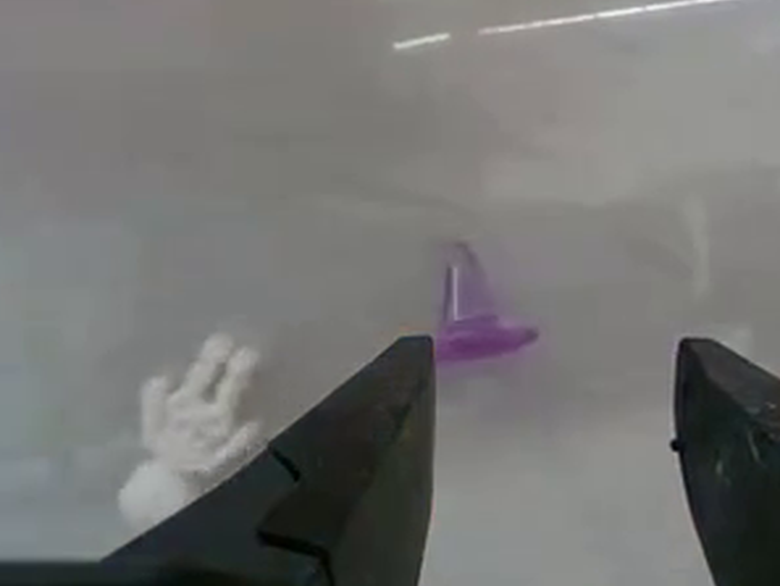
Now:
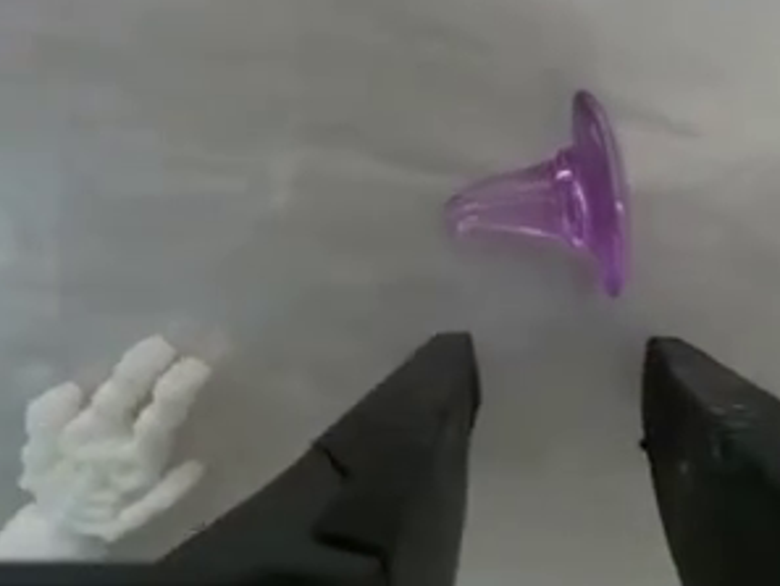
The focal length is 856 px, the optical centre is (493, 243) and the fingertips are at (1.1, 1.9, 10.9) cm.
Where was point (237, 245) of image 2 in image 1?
[271, 264]
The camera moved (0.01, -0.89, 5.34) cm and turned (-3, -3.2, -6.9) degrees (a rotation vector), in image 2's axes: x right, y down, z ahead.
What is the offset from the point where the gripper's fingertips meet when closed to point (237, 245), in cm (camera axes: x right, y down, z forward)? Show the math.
Same point in image 1: (271, 264)
Lens distortion: small
Corrected for the turn = (271, 264) rotated by (3, 3.2, 6.9) degrees = (323, 196)
Parallax in x = 323 - 237 = 86 px
Pixels from centre = 323 - 493 = -170 px
Depth = (focal length * move right - pixels from centre * move ahead) / parallax = (856 * 0.01 - (-170) * 5.34) / 86 = (8.56 - (-907.8)) / 86 = 916.36 / 86 = 10.7 cm
Right of the camera = (x - centre x) * depth / focal length = (237 - 493) * 10.7 / 856 = -3.2 cm
Down from the camera = (y - centre y) * depth / focal length = (245 - 243) * 10.7 / 856 = 0.0 cm
From the fingertips = (right, down, depth) - fingertips = (-3.2, 0.0, 10.7) - (1.1, 1.9, 10.9) = (-4.3, -1.9, -0.2) cm
Between the fingers? maybe
